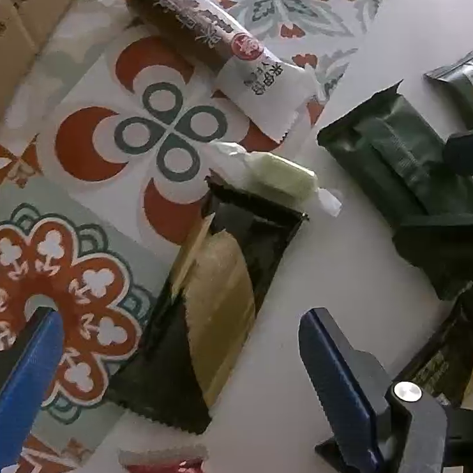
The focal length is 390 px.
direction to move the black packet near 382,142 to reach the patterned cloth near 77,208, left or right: left
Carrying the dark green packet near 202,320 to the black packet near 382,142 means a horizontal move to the right in the frame.
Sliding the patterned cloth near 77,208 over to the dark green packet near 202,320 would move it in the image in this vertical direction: down.
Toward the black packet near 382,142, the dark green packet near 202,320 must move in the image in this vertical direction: up.
